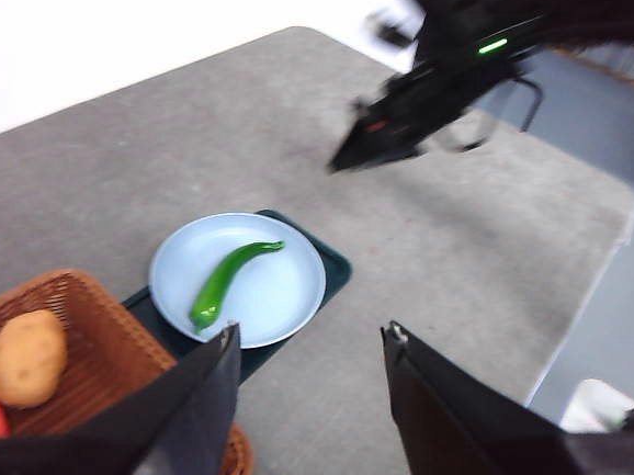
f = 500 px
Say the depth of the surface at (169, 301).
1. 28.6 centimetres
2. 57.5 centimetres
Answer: 2
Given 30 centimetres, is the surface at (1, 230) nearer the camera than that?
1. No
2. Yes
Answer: 1
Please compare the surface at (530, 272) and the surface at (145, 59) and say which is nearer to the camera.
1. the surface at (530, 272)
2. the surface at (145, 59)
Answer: 1
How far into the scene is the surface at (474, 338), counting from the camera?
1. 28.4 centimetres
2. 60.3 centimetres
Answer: 2
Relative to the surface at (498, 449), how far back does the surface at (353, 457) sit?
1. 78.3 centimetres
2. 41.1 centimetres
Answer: 2
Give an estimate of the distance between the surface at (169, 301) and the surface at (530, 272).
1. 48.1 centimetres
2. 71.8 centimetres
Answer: 1
